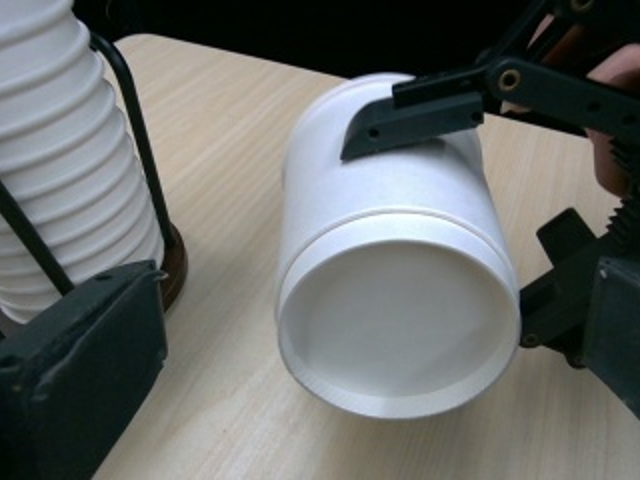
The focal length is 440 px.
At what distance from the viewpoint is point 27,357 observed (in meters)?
0.07

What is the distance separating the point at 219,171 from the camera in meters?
0.34

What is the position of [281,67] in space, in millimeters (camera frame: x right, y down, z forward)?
(-41, -184, 462)

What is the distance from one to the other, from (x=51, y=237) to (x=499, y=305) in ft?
0.58

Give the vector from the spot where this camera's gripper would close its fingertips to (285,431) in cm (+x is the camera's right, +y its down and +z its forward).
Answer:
(-3.1, 8.1, 8.9)

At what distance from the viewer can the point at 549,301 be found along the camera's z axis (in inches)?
5.62

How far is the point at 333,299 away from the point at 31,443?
2.12 inches

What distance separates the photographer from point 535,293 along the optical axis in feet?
0.49

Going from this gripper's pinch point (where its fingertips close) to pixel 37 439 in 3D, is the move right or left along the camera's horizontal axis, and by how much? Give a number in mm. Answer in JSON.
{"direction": "left", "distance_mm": 55}

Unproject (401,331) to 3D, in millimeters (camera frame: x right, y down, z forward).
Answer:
(17, 20, 93)

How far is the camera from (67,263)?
0.633ft

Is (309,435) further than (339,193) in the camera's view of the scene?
Yes

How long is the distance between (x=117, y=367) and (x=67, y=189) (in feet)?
0.40

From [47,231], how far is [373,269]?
0.15m

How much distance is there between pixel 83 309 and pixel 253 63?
17.25 inches

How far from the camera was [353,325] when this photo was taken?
9.3 cm

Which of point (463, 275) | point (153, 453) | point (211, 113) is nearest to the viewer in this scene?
point (463, 275)

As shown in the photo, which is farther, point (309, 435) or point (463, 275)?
point (309, 435)

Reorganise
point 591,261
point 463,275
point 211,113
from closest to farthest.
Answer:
point 463,275, point 591,261, point 211,113

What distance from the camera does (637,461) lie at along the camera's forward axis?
0.19 m

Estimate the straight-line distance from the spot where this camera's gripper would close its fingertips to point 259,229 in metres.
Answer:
0.19

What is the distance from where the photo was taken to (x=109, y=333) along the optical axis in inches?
3.16

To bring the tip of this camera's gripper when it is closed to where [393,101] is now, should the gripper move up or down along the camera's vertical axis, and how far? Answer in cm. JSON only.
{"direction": "up", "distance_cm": 4.2}

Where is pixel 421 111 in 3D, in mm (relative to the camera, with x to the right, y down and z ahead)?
(23, -29, 98)

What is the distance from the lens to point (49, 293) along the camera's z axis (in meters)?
0.20

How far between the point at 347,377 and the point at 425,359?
18mm

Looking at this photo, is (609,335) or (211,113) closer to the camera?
(609,335)
